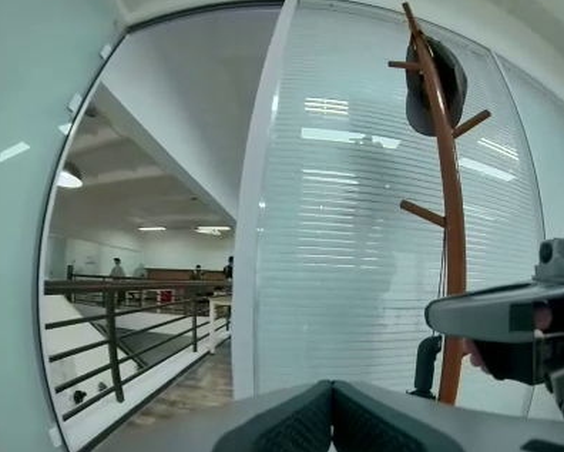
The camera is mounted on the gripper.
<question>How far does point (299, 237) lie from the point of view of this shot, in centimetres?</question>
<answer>Point (299, 237) sits about 54.2 cm away.</answer>
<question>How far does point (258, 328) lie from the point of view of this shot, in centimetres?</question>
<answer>Point (258, 328) sits about 49.0 cm away.</answer>
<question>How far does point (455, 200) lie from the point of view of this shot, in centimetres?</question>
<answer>Point (455, 200) sits about 28.6 cm away.</answer>
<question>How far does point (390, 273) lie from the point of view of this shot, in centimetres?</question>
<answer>Point (390, 273) sits about 50.5 cm away.</answer>
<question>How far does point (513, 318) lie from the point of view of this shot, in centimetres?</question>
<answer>Point (513, 318) sits about 7.4 cm away.</answer>
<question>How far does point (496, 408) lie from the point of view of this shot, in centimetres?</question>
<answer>Point (496, 408) sits about 33.5 cm away.</answer>
